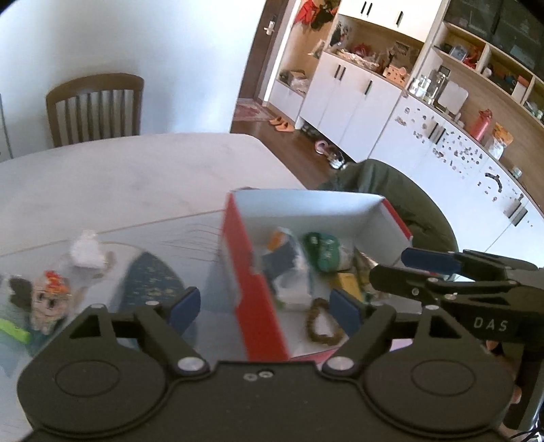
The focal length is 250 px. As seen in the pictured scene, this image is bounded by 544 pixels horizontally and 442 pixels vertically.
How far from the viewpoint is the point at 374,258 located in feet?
1.458

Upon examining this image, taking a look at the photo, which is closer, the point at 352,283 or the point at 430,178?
the point at 352,283

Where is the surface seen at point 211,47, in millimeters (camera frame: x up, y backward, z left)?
(894, -972, 270)

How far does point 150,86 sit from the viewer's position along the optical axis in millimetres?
978

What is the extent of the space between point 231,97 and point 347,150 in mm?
1286

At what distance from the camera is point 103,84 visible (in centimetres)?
75.6

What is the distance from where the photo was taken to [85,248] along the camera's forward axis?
287mm

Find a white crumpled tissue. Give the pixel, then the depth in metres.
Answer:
(86, 250), 0.285 metres

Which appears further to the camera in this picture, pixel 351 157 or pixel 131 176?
pixel 351 157

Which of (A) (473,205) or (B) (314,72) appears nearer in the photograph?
(A) (473,205)

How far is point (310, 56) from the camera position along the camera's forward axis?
2.344m

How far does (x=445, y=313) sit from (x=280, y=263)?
0.266 meters

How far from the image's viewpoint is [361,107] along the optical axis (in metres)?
1.884

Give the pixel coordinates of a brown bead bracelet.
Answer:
(321,322)

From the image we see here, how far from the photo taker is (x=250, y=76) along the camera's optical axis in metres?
2.682

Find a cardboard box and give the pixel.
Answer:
[238, 258]

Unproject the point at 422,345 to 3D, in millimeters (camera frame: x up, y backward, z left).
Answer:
(-34, -61, -47)

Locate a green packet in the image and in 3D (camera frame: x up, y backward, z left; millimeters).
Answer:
(323, 251), at (-30, -390, -88)

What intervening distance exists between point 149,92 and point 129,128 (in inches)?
8.14

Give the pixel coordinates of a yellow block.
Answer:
(346, 283)

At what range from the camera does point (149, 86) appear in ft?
3.213

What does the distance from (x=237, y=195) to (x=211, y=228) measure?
0.361ft

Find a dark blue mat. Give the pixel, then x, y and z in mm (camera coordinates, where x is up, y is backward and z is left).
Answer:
[149,282], at (-66, -311, 157)
